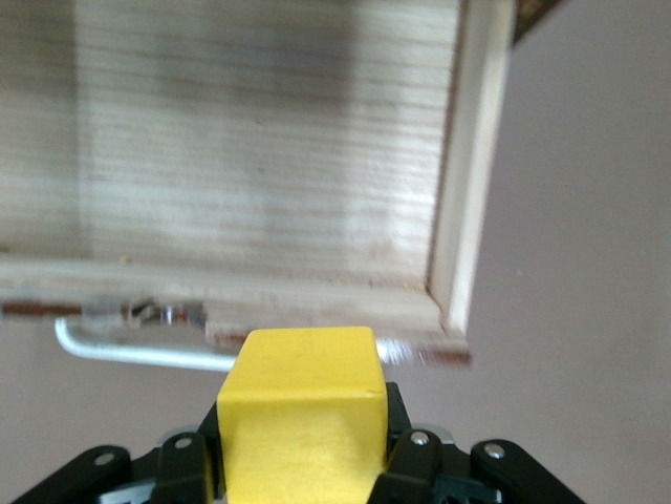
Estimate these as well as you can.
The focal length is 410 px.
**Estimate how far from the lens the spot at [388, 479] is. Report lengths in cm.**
Roughly 9.0 cm.

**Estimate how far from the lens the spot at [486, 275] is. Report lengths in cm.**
Roughly 38.6 cm.

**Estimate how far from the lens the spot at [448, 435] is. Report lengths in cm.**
Roughly 40.5 cm.

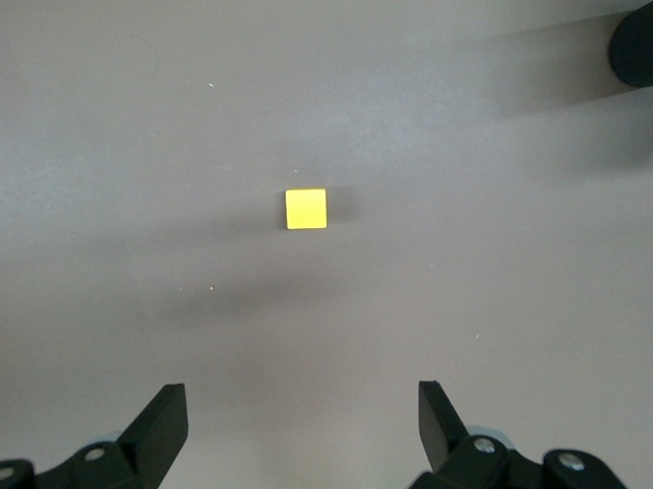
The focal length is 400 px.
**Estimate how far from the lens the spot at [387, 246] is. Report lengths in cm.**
Roughly 55.3 cm.

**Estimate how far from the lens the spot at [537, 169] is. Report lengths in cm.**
Roughly 53.0 cm.

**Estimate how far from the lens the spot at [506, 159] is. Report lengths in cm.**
Roughly 52.8 cm.

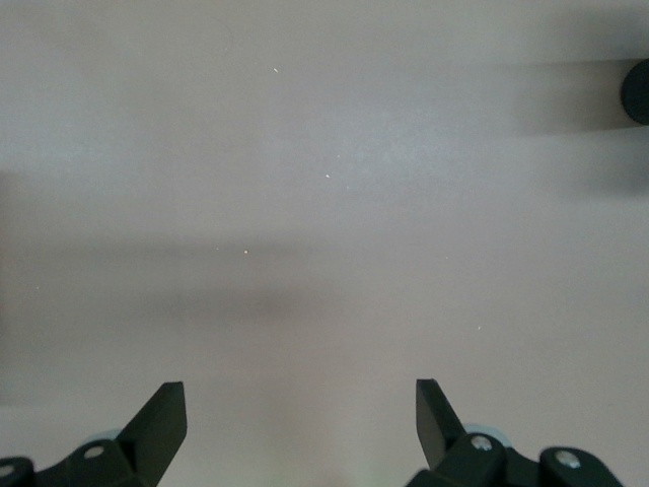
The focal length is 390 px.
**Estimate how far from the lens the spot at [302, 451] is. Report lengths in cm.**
Roughly 67.0 cm.

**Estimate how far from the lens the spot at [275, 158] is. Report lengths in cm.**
Roughly 59.6 cm.

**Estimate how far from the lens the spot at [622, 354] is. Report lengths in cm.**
Roughly 63.7 cm.

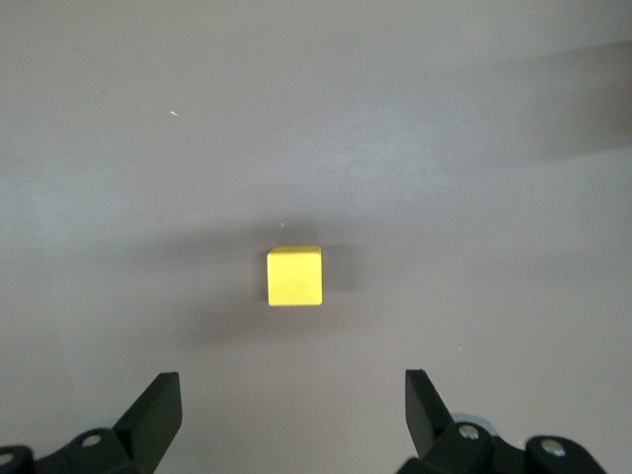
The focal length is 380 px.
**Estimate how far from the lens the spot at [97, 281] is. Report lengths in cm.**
Roughly 40.4 cm.

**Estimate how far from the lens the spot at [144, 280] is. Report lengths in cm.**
Roughly 40.4 cm.

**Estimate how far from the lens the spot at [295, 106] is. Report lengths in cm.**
Roughly 38.2 cm.

